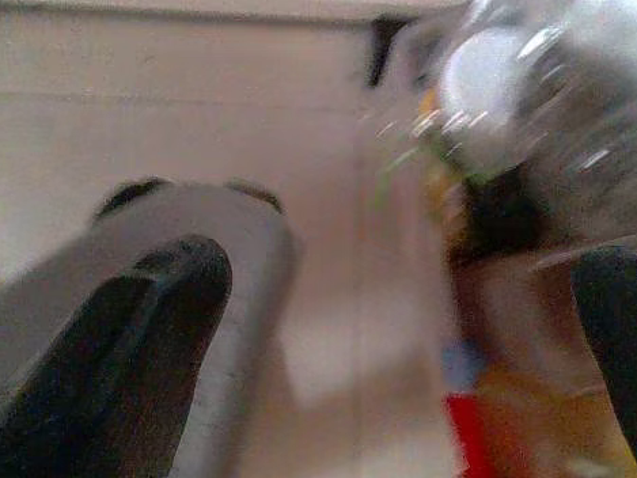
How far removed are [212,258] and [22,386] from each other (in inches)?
1.51

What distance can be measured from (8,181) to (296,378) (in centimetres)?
33.3

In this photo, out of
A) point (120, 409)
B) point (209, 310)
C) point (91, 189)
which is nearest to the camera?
point (120, 409)

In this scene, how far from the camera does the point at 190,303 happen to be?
0.283 feet

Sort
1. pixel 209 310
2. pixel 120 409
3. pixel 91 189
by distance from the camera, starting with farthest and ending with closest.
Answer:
pixel 91 189, pixel 209 310, pixel 120 409

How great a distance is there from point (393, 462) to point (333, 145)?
0.324m

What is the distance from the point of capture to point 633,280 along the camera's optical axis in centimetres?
8.3

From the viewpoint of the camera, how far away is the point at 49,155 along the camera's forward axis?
1.763ft

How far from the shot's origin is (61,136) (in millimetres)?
539

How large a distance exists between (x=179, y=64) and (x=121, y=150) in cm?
10.4

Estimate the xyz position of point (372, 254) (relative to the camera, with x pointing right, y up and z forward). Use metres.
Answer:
(0.057, -0.016, 0.564)

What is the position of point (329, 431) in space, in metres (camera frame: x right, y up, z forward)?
(0.012, -0.189, 0.550)

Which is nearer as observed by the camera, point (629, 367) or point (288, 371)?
point (629, 367)

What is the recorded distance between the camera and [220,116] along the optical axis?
554mm

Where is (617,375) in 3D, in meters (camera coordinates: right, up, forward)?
(0.049, -0.022, 0.088)

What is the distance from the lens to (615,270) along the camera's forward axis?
8.7 centimetres

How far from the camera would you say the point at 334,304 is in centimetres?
55.8

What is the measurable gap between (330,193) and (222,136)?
0.404ft

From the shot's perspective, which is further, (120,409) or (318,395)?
(318,395)

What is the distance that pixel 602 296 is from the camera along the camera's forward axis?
0.092 meters

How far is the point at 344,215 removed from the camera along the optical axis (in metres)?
0.561

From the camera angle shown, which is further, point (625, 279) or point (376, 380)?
point (376, 380)
